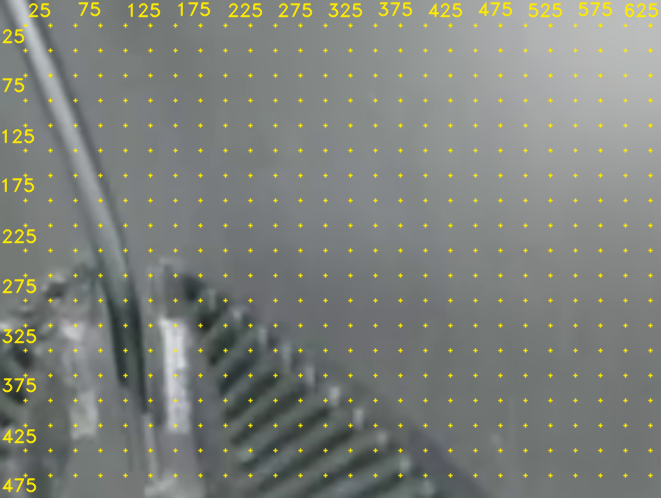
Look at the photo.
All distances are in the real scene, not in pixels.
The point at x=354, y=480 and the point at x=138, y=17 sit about 7 cm from each other.
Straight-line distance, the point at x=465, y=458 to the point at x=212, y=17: 9 cm.
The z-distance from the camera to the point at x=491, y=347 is 18 cm.
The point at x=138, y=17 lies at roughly 14 cm from the camera.
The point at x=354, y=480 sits 9 cm from the camera.
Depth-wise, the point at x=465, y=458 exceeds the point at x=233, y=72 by 4 cm.
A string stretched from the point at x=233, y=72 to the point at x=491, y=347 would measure 6 cm.
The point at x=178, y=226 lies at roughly 15 cm from the camera.
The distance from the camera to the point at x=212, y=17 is 14 cm.
